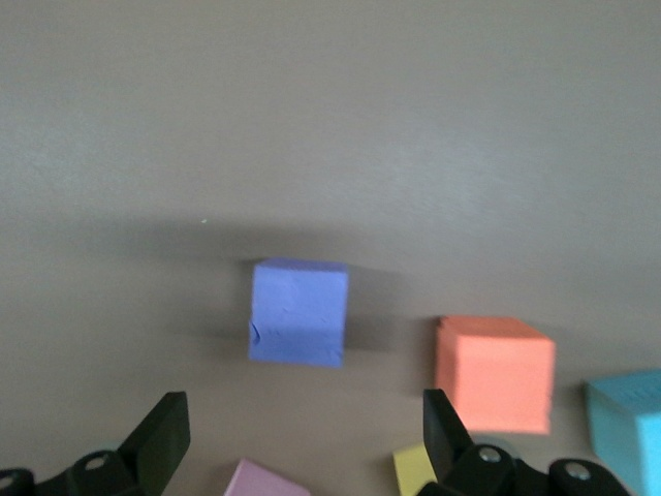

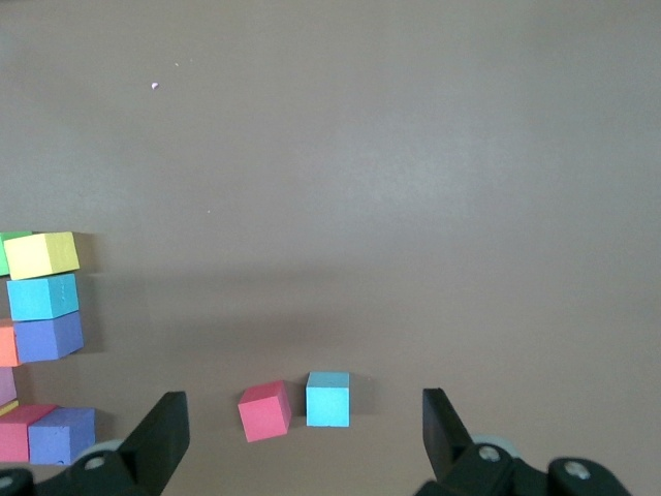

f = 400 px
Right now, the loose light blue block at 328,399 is 43.6 centimeters from the gripper tips.
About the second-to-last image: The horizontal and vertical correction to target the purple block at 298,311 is 1.0 centimeters to the left and 1.1 centimeters up.
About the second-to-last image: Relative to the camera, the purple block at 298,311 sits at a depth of 25.0 centimeters.
